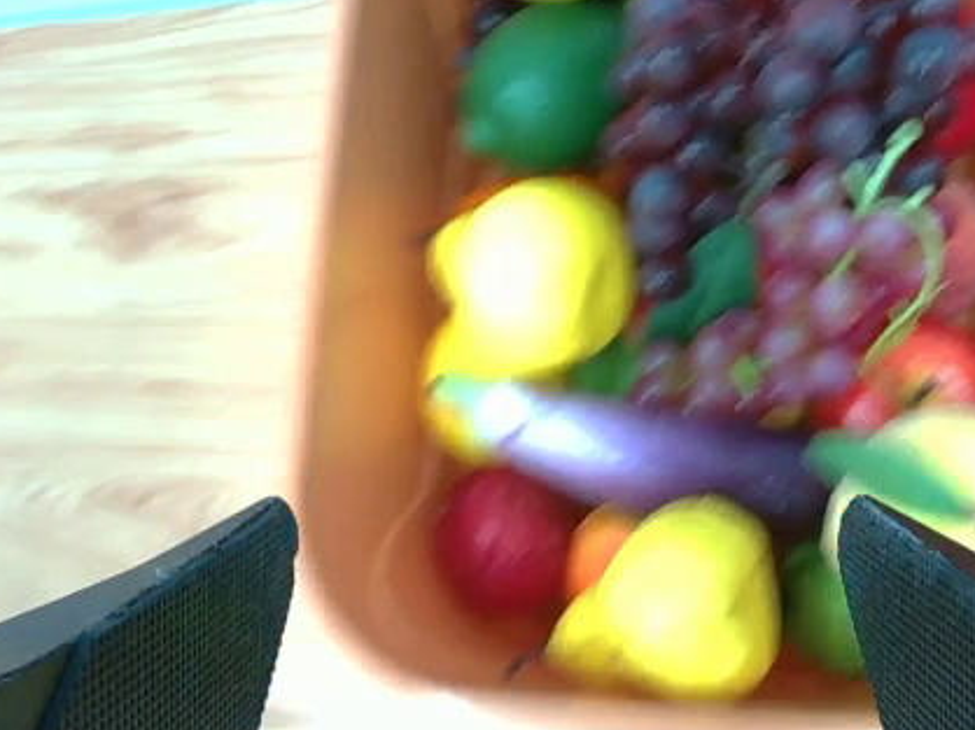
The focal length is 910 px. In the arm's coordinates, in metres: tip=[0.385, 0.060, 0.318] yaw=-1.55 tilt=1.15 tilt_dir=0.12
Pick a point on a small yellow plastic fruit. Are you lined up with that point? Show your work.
Small yellow plastic fruit: at (530, 271)
Where the gripper would land if lowered vertically: (670, 583)
Offset right in the image ~ -0.047 m
Offset up in the image ~ 0.108 m
Image right, in the arm's axes = (cos(yaw), sin(yaw)) = (cos(-1.55), sin(-1.55)) = (0.021, -1.000)
Image up, in the arm's axes = (-sin(yaw), cos(yaw)) = (1.000, 0.021)
Move = offset right * image right + offset up * image up = -0.047 * (0.021, -1.000) + 0.108 * (1.000, 0.021) = (0.107, 0.049) m
Target = tip + move = (0.385, 0.060) + (0.107, 0.049) = (0.492, 0.109) m
Distance to move = sqrt(0.107**2 + 0.049**2) = 0.118 m
Lined up (within 0.02 m)? 0.118 >= 0.02, so no
